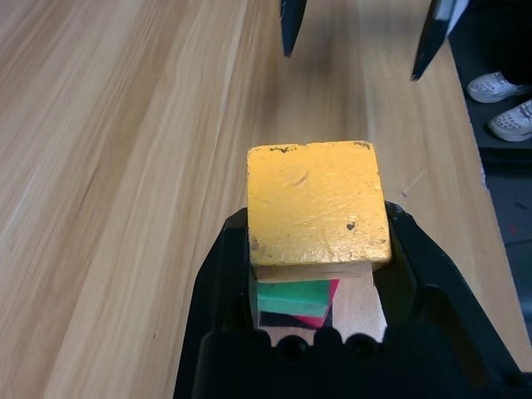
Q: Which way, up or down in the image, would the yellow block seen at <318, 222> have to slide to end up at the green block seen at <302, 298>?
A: down
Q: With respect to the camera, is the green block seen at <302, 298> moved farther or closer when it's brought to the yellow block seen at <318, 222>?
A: closer
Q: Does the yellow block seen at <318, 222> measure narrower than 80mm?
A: yes
